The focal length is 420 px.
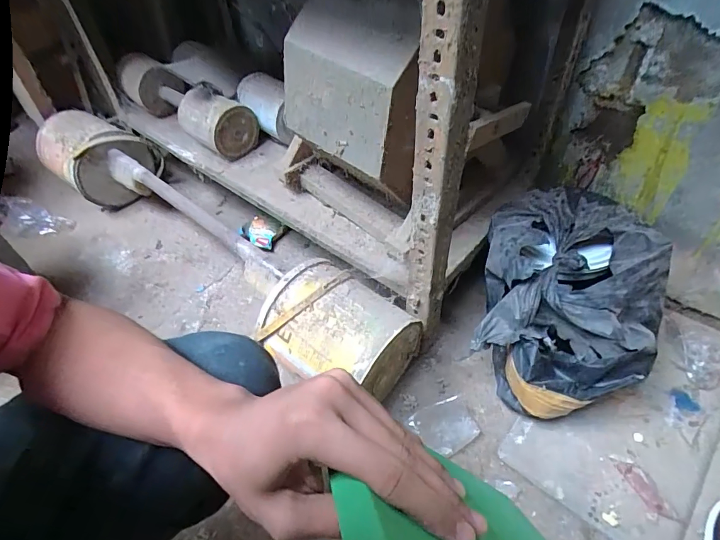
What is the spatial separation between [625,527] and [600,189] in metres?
0.514

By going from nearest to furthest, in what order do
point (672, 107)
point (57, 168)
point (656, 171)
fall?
point (672, 107) → point (656, 171) → point (57, 168)

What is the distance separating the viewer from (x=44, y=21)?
3.348 feet

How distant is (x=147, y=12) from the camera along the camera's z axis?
102.2 cm

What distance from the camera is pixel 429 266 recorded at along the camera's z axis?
0.572 m

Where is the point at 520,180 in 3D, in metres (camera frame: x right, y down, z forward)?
(0.295, -0.164, 0.778)

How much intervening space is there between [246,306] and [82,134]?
56.2 cm

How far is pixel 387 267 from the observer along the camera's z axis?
2.129ft

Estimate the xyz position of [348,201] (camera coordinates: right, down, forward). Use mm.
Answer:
(-20, -116, 720)

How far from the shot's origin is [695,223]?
0.665m

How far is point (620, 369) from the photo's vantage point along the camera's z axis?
1.880 ft

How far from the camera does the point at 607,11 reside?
58.2cm

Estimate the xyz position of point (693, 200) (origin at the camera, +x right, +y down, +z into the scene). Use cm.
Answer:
(51.0, -10.6, 64.5)

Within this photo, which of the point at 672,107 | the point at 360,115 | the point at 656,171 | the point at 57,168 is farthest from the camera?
the point at 57,168

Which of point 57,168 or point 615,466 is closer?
point 615,466

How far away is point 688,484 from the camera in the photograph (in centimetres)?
56.9

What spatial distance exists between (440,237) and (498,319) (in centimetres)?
15.1

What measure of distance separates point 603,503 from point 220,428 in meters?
0.566

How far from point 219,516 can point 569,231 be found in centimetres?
63.6

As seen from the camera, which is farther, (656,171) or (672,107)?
(656,171)

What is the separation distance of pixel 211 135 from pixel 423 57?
0.553 m

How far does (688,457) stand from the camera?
59.5cm

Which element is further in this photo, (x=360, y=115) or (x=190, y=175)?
(x=190, y=175)
